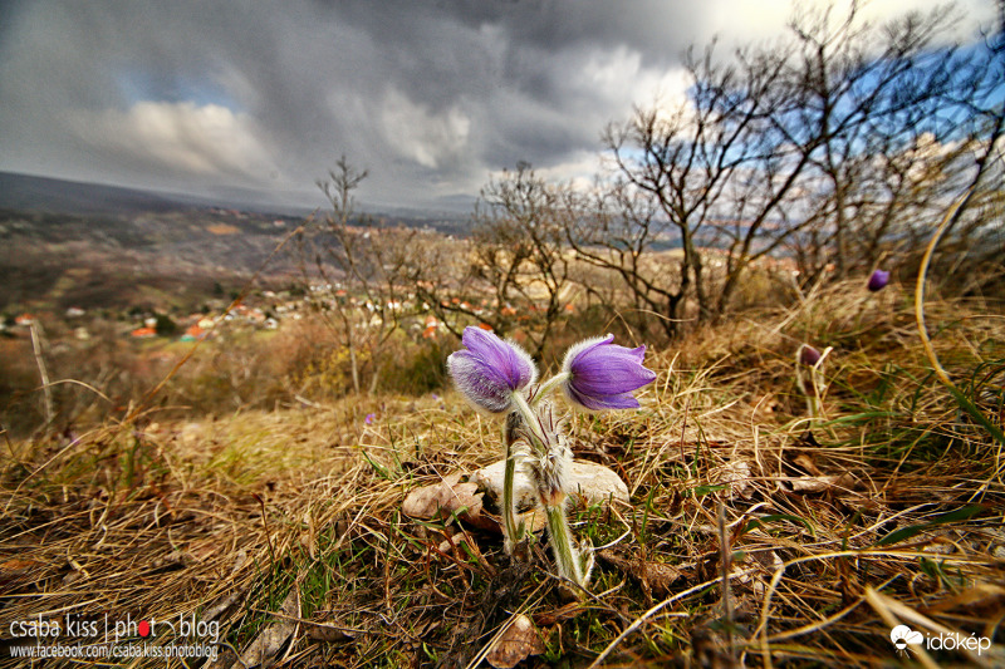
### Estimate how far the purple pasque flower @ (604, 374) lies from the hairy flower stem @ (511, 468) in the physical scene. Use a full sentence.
The distance separating the hairy flower stem @ (511, 468) and the purple pasque flower @ (604, 374) is roughly 6.2 centimetres.

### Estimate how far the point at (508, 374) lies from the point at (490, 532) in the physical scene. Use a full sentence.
The distance separating the point at (490, 532) and the point at (508, 374) is roughly 10.6 centimetres.

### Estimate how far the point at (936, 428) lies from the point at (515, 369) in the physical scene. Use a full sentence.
The distance separating the point at (515, 369) and the point at (936, 428) is roughly 29.1 centimetres.

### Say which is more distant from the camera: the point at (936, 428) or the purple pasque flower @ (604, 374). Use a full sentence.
Measured from the camera, the farther of the point at (936, 428) and the purple pasque flower @ (604, 374) is the point at (936, 428).

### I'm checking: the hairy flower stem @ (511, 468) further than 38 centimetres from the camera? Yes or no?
no

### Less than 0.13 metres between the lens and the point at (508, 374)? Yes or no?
no

